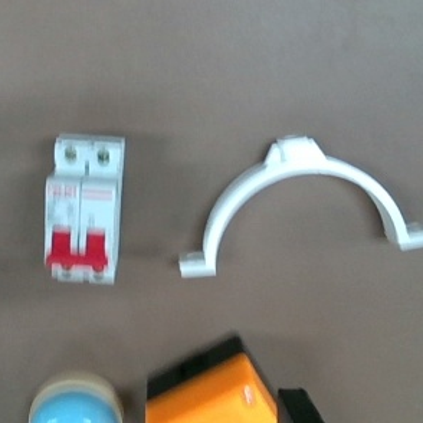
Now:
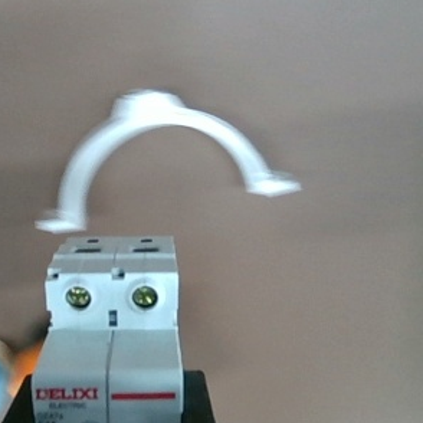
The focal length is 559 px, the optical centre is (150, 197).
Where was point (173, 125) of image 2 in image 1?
[315, 174]
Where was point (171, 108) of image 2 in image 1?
[320, 155]
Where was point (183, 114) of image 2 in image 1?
[329, 164]
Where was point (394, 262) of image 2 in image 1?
out of view
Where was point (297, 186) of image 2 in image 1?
out of view
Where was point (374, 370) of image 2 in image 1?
out of view
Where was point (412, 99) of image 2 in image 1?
out of view
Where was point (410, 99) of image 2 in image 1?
out of view
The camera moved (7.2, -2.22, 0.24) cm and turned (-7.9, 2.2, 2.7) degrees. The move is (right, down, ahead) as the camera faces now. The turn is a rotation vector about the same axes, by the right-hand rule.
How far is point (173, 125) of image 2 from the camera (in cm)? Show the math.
Same point in image 1: (315, 174)
Lens distortion: small
Corrected for the turn = (315, 174) rotated by (7.9, -2.2, -2.7) degrees = (291, 89)
Parallax in x = 291 - 173 = 118 px
Pixels from centre = 291 - 150 = 141 px
Depth = (focal length · move right - pixels from centre · move ahead) / parallax = (559 · 7.2 - 141 · 0.24) / 118 = (4024.8 - 33.84) / 118 = 3990.96 / 118 = 33.8 cm
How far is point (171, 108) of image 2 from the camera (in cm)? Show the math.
Same point in image 1: (320, 155)
Lens distortion: small
Corrected for the turn = (320, 155) rotated by (7.9, -2.2, -2.7) degrees = (296, 69)
Parallax in x = 296 - 171 = 125 px
Pixels from centre = 296 - 150 = 146 px
Depth = (focal length · move right - pixels from centre · move ahead) / parallax = (559 · 7.2 - 146 · 0.24) / 125 = (4024.8 - 35.04) / 125 = 3989.76 / 125 = 31.9 cm
